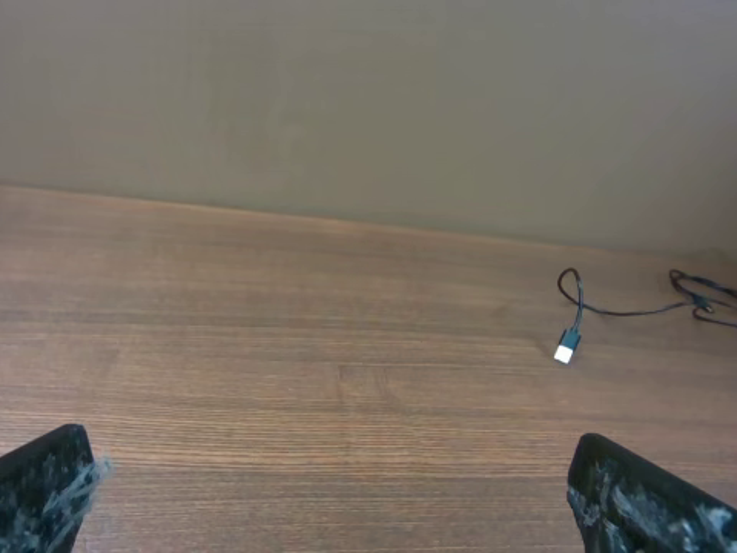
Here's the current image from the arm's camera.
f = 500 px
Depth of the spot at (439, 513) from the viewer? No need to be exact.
0.29 m

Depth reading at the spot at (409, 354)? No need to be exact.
0.42 m

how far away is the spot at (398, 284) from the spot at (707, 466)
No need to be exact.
0.29 m

